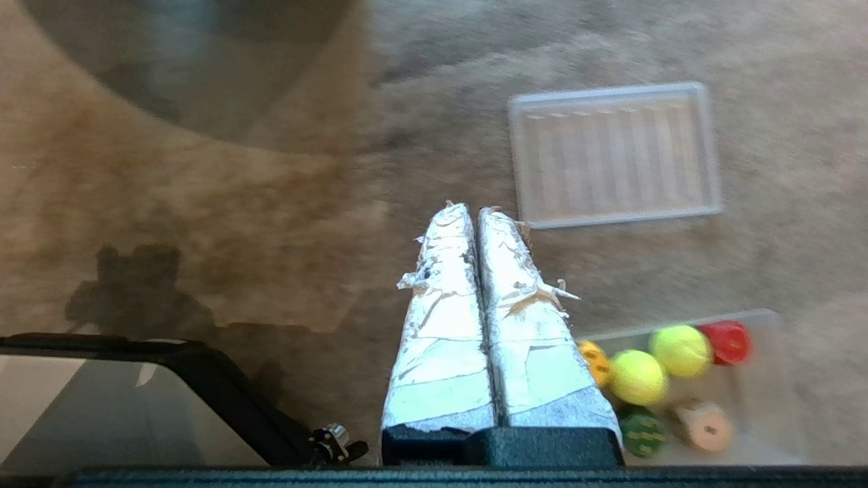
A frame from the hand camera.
The red die at [727, 341] is roughly 5.2 cm across.
The Euclidean distance from the beige die at [706, 427] to the dark green die at [641, 434] measures 8.3 cm.
